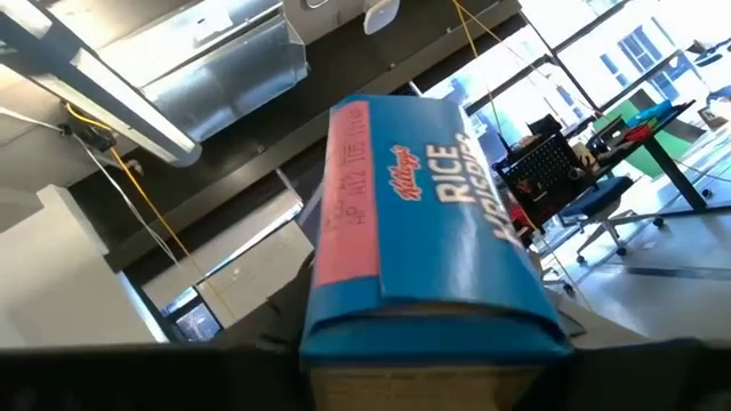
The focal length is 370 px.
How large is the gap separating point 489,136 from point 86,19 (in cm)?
321.5

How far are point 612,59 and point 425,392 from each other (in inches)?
203.75

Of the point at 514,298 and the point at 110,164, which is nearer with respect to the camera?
the point at 514,298

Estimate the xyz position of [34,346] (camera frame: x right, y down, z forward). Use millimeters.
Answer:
(-2523, 1052, 2740)

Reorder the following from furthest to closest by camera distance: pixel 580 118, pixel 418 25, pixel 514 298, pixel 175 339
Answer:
1. pixel 580 118
2. pixel 418 25
3. pixel 175 339
4. pixel 514 298

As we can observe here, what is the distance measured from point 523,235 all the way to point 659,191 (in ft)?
7.056

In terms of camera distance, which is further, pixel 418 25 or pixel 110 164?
pixel 418 25

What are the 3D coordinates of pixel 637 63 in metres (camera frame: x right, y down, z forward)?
(3.023, -1.624, 4.189)

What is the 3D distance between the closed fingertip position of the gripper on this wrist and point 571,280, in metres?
3.433

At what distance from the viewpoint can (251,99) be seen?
105.65 inches

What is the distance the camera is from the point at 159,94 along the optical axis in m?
2.072

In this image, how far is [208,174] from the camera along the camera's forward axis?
10.438 feet

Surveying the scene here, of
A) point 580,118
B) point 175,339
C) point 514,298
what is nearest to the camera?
point 514,298

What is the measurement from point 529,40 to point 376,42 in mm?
1738

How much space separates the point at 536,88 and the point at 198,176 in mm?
3496

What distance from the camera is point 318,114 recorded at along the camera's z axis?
3377 mm

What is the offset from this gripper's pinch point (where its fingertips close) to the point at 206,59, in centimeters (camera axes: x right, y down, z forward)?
(-95.0, -83.9, 196.6)

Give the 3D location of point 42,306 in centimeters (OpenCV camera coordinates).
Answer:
(-251.5, 77.0, 279.3)

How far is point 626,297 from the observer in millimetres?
2447

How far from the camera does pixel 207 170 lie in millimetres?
3184

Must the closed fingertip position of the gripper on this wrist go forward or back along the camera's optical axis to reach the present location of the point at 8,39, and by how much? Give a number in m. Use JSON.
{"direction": "forward", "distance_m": 0.937}

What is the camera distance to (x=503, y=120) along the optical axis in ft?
12.698

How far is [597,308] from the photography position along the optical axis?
2.543 meters

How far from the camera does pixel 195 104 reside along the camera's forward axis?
2.347 m

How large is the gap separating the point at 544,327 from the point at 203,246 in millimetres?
3569

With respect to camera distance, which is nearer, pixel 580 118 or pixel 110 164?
pixel 110 164

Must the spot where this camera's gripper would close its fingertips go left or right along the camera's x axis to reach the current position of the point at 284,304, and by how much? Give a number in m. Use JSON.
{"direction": "left", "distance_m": 0.028}
